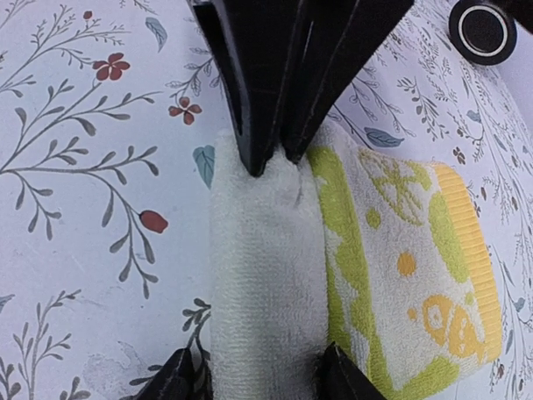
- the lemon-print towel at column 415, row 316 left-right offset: 2.8 inches to the right.
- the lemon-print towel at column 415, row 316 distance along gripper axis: 0.9 inches.
